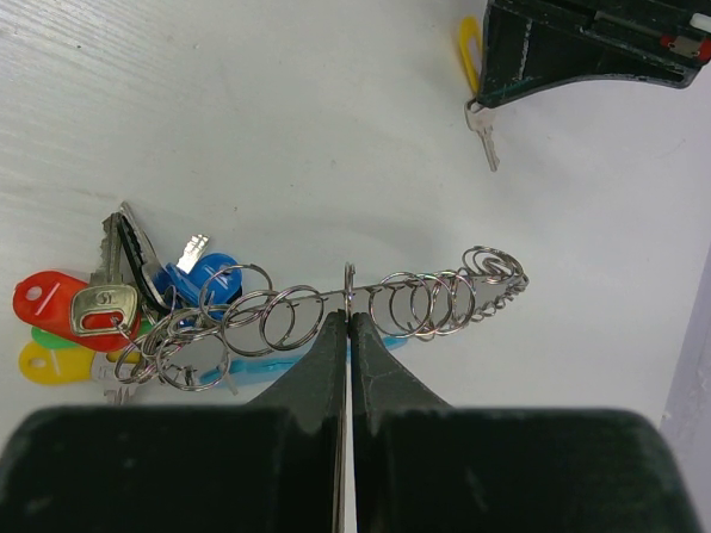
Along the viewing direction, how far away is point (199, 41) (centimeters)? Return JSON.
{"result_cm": 20.1}
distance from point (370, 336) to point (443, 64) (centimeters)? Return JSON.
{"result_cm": 21.9}
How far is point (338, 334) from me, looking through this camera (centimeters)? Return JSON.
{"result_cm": 12.0}
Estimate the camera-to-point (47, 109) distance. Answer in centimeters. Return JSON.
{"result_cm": 17.4}
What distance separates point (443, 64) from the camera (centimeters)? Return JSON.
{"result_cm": 28.0}
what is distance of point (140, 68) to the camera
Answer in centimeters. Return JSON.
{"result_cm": 19.0}
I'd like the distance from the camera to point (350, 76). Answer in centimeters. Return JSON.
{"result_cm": 24.5}
